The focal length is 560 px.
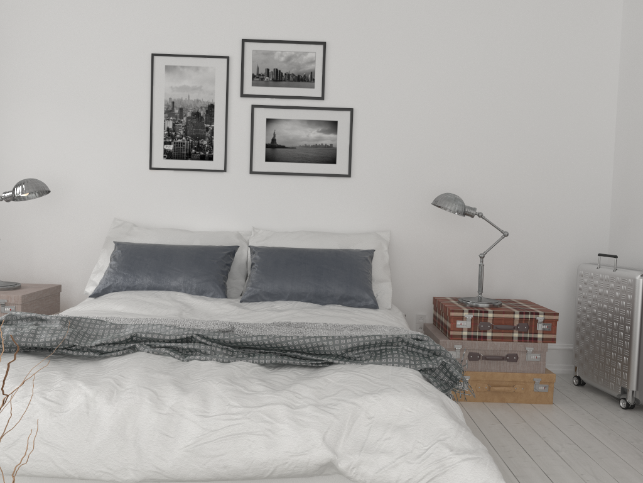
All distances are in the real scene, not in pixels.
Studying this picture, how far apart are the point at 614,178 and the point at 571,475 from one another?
7.73ft

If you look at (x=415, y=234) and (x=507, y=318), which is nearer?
(x=507, y=318)

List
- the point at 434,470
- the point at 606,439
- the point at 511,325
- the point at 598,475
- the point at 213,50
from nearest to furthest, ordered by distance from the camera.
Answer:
the point at 434,470
the point at 598,475
the point at 606,439
the point at 511,325
the point at 213,50

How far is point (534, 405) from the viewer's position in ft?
10.8

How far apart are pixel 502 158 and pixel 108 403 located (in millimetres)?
3164

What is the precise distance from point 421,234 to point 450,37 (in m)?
1.41

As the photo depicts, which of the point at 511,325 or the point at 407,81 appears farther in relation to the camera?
the point at 407,81

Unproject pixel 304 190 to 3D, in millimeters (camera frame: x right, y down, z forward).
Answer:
(-123, -361, 3976)

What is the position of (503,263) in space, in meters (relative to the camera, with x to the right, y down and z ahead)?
(1.31, 0.16, 4.01)

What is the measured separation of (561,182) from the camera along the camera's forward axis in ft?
13.1

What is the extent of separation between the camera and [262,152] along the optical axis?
395 cm

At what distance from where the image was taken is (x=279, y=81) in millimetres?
3933

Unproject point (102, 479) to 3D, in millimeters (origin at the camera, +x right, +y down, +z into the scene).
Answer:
(-653, 707, 1656)

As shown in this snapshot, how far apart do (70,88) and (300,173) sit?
1.73 meters

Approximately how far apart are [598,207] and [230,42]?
2.87 meters

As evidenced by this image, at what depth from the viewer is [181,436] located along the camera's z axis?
1683 mm

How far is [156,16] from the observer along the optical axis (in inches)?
154

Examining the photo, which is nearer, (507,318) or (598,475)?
(598,475)

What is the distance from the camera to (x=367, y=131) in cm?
396

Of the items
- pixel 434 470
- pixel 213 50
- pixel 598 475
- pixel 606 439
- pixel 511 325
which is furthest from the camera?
pixel 213 50

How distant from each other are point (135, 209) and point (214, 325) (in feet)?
6.07

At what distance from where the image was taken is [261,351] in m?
2.19

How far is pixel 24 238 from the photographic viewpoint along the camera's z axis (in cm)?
398
